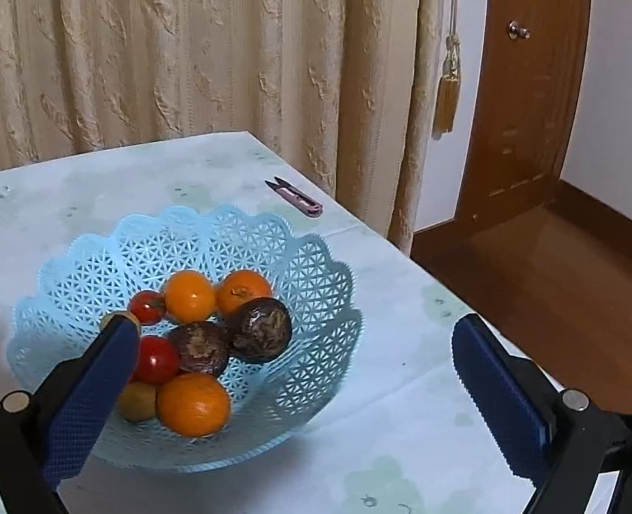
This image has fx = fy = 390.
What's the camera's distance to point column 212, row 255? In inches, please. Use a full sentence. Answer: Looking through the camera, point column 212, row 255 is about 11.8 inches away.
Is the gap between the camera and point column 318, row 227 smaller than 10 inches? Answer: No.
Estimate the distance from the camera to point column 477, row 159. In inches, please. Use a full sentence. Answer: The image puts point column 477, row 159 at a depth of 57.5 inches.
